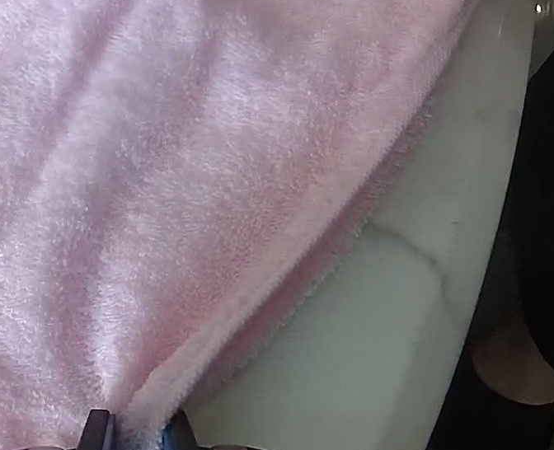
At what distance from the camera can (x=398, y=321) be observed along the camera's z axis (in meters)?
0.178

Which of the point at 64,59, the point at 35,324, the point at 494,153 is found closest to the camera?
the point at 35,324

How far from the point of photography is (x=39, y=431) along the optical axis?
13.8cm

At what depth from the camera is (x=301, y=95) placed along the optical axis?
0.180 metres

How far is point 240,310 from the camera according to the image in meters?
0.156

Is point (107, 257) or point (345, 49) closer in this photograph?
point (107, 257)

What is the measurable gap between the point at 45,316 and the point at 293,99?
9.3 cm

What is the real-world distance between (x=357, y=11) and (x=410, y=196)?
0.062 metres

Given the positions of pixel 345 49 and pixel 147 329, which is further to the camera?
pixel 345 49

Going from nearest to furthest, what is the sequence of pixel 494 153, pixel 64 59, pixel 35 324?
pixel 35 324
pixel 64 59
pixel 494 153

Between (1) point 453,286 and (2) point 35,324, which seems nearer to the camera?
(2) point 35,324

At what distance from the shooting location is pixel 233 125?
175mm

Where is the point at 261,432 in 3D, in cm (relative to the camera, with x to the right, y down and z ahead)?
(-0.3, 5.7, 16.4)

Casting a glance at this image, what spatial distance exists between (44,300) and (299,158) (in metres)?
0.080

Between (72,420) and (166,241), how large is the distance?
0.173 ft

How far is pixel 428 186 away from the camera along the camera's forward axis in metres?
0.195

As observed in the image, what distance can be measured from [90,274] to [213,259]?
33 mm

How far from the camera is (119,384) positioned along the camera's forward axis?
145mm

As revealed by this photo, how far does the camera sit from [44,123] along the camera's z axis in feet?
0.552

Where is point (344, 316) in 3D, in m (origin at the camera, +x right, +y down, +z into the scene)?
(0.020, 0.026, 0.177)

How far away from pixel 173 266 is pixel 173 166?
29 mm

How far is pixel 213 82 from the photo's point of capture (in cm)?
17.9

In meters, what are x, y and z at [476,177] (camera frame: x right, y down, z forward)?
(0.067, -0.016, 0.198)
